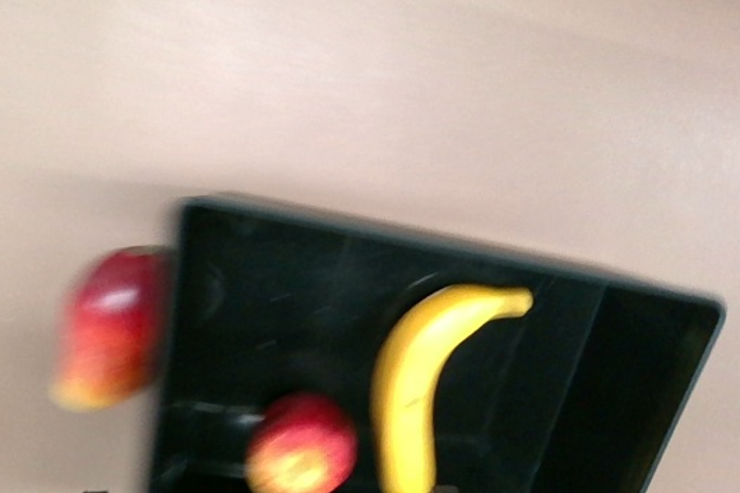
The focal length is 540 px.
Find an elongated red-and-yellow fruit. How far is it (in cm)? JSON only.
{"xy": [111, 326], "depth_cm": 33.6}
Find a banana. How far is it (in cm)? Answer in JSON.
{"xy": [422, 381], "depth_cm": 37.6}
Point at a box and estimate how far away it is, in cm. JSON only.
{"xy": [640, 376], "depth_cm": 36.3}
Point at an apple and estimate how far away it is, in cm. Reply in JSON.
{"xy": [300, 450], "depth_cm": 37.3}
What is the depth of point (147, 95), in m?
0.35
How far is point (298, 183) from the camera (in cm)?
37.1
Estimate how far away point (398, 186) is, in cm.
37.6
